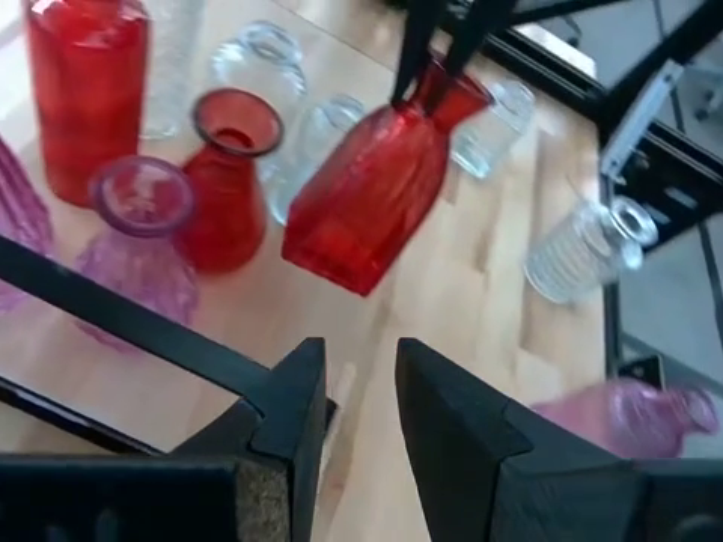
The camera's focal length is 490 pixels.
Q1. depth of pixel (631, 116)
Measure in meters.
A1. Its depth is about 0.649 meters.

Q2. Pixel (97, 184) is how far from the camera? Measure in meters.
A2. Pixel (97, 184) sits about 0.167 meters away.

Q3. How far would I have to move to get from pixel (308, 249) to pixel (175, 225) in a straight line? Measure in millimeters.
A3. Estimated: 78 millimeters.

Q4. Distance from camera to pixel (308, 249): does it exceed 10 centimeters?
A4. yep

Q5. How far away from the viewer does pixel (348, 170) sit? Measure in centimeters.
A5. It's about 22.3 centimeters away.

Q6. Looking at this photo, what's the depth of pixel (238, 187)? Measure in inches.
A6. It's about 9.9 inches away.

